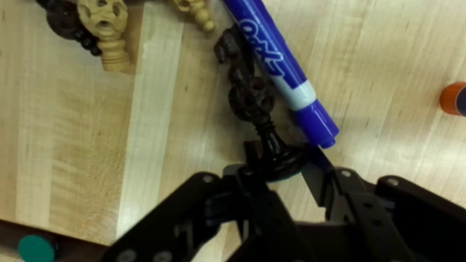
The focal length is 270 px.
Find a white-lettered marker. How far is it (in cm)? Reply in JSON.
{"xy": [282, 68], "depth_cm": 14.1}
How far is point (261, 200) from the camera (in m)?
0.097
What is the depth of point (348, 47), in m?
0.157
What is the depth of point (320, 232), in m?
0.091
